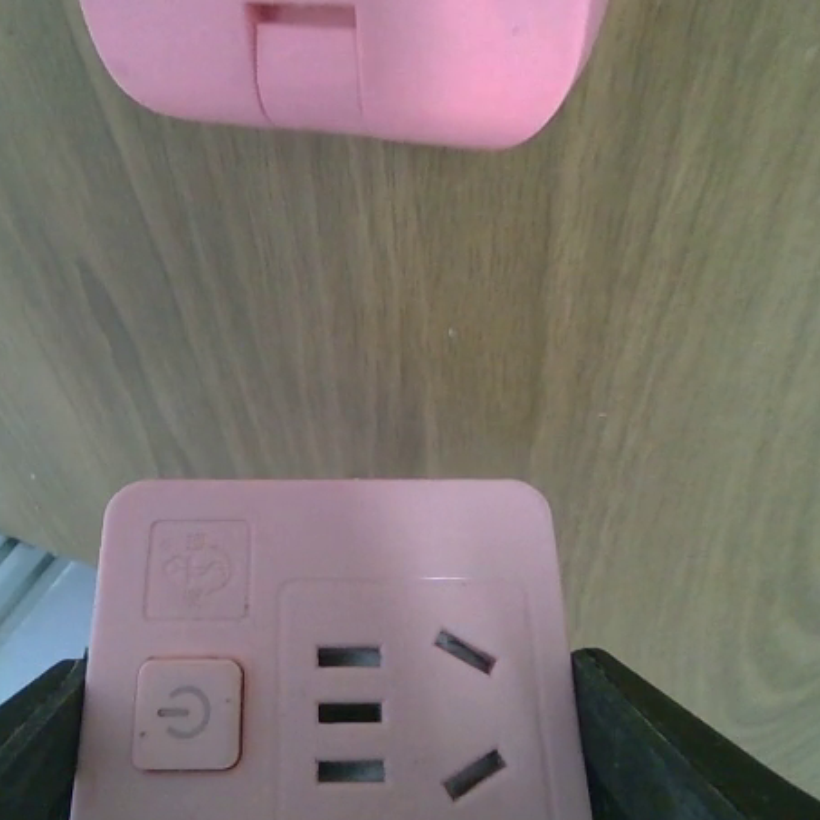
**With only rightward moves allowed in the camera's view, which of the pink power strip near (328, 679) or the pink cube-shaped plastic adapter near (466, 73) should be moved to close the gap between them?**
The pink power strip.

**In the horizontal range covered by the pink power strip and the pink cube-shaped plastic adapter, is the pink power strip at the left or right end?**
Left.

